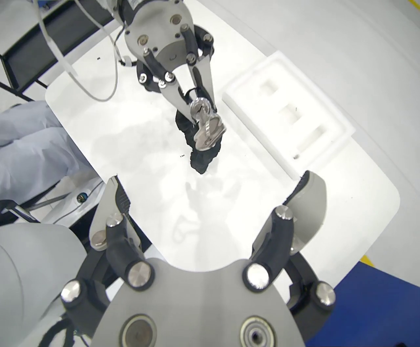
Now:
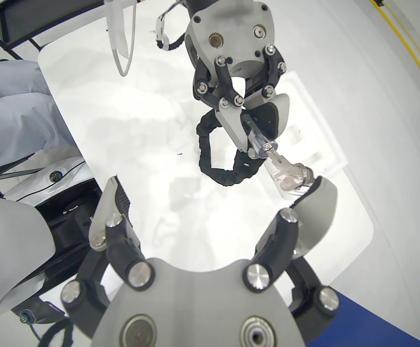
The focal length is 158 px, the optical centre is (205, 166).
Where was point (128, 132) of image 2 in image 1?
[133, 145]
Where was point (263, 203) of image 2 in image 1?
[273, 187]
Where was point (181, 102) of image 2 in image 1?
[176, 107]
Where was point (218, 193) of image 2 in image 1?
[226, 185]
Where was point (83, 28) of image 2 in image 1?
[78, 60]
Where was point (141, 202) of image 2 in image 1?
[155, 206]
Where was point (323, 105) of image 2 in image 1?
[327, 77]
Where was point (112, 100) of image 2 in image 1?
[114, 119]
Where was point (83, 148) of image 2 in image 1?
[98, 166]
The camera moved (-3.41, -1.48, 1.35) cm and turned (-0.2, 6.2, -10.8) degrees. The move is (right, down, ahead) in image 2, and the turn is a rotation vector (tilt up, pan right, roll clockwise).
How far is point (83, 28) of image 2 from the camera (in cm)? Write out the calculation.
Match in image 1: (78, 60)
Lens distortion: too large to triangulate
Depth by eye ≈ 41.7 cm
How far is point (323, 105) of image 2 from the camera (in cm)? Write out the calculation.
Match in image 1: (327, 77)
Lens distortion: too large to triangulate
Depth by eye ≈ 117.5 cm
